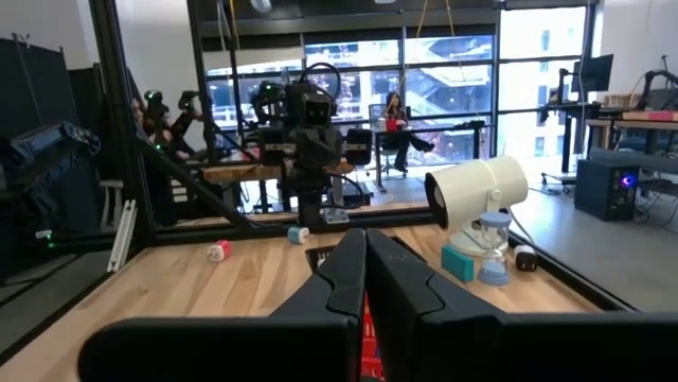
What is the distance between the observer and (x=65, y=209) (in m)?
2.83

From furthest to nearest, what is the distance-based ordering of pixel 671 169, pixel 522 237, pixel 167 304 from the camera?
pixel 671 169 > pixel 522 237 > pixel 167 304

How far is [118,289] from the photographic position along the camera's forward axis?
0.56 m

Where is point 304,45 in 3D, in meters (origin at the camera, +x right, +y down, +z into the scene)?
(-0.392, -1.726, 4.175)

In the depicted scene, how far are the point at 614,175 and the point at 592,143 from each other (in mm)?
740

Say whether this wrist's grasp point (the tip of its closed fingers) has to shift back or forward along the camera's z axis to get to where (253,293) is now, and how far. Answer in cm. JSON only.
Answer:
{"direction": "forward", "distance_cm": 41.7}

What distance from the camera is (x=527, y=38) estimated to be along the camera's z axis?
427.7cm

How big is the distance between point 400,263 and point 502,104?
195.00 inches

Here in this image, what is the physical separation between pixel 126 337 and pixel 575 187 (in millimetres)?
3800

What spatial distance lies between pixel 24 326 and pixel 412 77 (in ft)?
14.43

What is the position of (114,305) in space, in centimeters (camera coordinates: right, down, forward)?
(-33.1, 17.5, 51.1)

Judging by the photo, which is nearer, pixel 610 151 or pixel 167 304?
pixel 167 304

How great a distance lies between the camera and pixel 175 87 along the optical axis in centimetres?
344.0

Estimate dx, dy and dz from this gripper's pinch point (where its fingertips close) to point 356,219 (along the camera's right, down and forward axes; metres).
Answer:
(0.033, 0.052, 0.673)

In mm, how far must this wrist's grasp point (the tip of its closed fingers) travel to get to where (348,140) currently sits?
493

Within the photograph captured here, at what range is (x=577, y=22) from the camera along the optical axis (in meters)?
4.23

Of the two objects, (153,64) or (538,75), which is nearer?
(153,64)

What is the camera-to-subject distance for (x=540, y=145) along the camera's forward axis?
437.3cm

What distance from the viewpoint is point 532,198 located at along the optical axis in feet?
11.62

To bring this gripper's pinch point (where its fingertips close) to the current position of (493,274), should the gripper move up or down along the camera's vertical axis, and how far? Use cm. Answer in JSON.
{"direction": "down", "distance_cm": 10.8}

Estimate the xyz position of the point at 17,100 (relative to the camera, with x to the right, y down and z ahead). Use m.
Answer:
(-2.364, -0.646, 2.533)

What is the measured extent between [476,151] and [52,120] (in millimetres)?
4470

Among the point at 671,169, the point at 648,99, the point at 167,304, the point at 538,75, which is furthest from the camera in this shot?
the point at 538,75

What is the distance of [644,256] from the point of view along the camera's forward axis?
220.6cm

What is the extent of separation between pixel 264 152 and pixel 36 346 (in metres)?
0.38

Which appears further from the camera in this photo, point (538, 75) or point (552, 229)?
point (538, 75)

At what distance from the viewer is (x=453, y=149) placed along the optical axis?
4466mm
